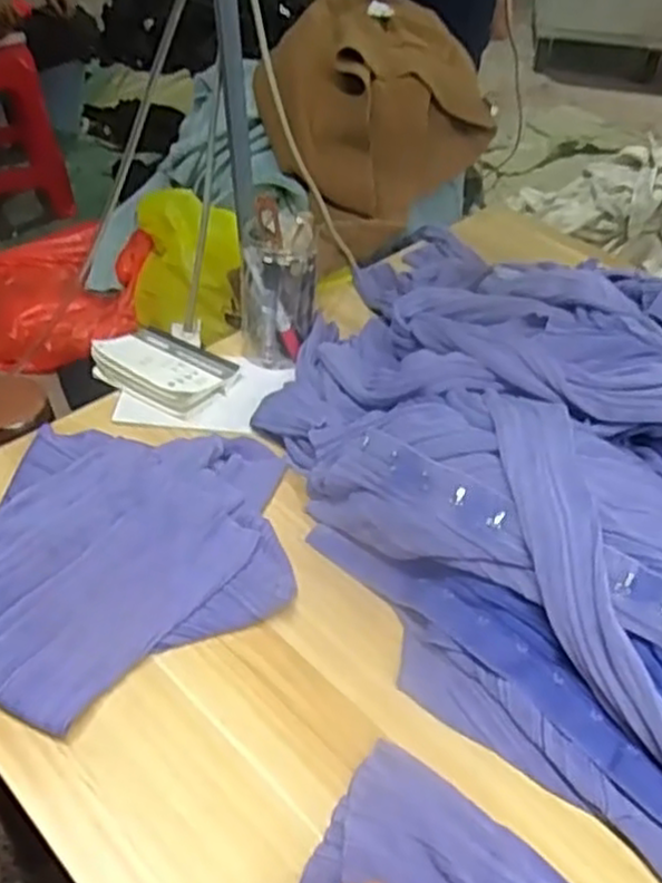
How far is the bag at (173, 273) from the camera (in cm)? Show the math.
Edges: (167, 188), (167, 332)
Actual size ≈ 19.9 cm
Size in the image = 332 − 188 = 144 px
Focal length ≈ 800 px
Depth = focal length × actual size ÷ size in the image = 800 × 19.9 ÷ 144 = 110.6 cm
